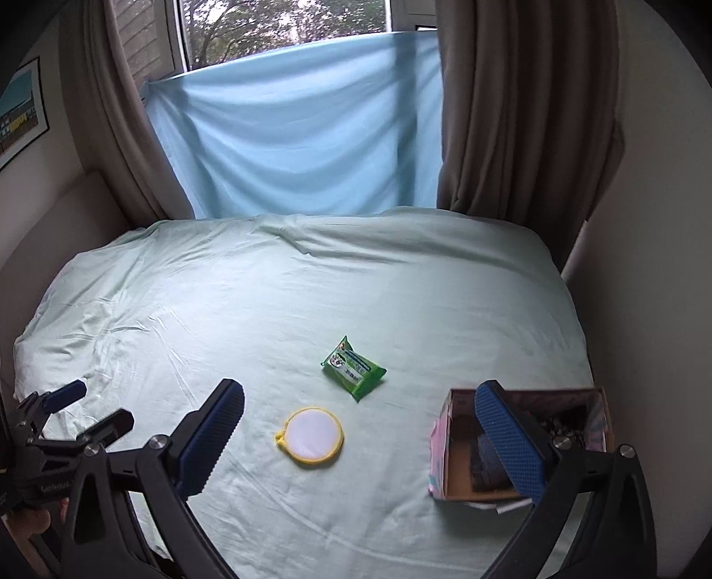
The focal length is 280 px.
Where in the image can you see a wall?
(648, 222)

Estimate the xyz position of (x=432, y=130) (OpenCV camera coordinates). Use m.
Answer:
(0.252, -0.531, 0.783)

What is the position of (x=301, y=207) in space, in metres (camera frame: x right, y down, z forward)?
(-0.220, -0.331, 1.064)

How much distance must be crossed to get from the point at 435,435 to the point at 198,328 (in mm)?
559

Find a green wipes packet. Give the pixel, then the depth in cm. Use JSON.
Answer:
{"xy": [352, 368], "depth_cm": 45.9}

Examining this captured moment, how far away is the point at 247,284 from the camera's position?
2.188ft

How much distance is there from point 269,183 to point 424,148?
23.63 inches

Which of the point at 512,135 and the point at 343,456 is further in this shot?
the point at 512,135

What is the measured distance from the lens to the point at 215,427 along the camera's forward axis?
80mm

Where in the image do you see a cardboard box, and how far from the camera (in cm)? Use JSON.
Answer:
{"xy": [440, 439], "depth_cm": 32.3}

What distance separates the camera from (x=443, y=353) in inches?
19.08

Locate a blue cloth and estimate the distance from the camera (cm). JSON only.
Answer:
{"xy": [303, 123], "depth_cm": 81.6}

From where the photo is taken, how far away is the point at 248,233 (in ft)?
2.651

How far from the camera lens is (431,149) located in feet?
2.724

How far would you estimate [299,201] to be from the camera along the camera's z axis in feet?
3.420

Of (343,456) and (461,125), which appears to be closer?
(343,456)

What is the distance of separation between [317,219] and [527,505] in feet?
2.683

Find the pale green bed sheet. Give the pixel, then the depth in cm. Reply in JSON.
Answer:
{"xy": [401, 290], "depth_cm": 59.8}

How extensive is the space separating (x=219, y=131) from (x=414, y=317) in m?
0.983

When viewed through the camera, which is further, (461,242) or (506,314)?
(461,242)

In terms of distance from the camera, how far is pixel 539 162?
0.623m

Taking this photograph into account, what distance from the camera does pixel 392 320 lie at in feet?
1.804
